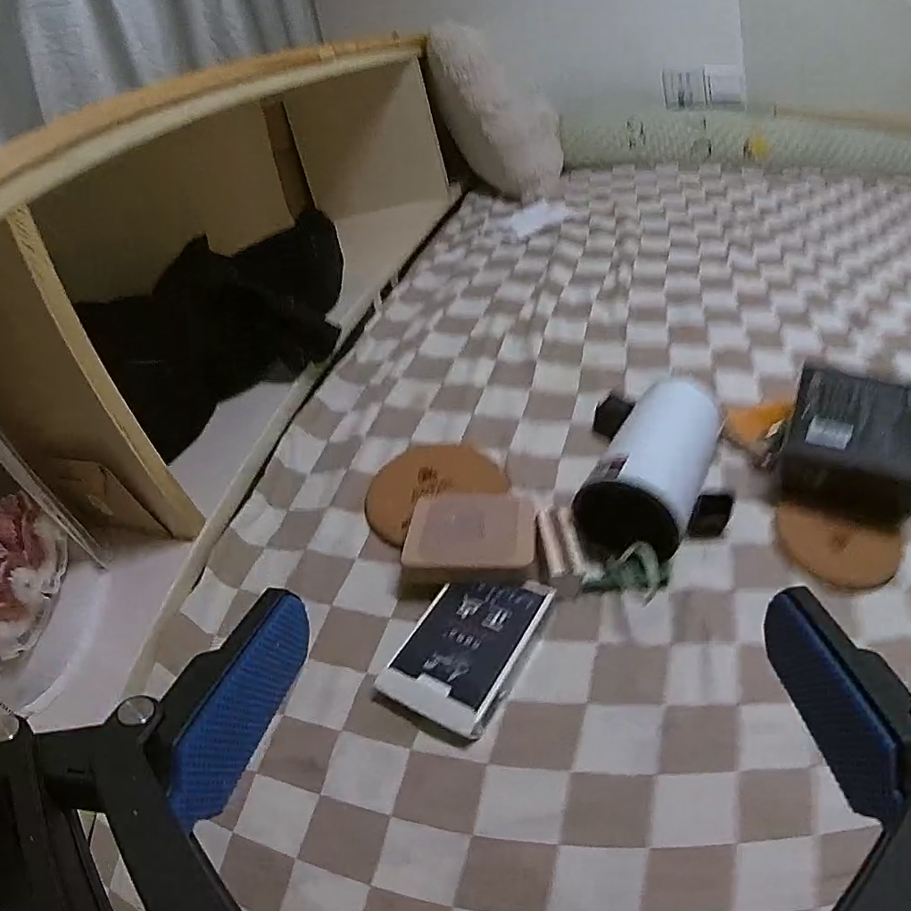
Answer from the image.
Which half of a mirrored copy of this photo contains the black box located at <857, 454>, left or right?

Left

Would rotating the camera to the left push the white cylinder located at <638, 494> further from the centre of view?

Yes

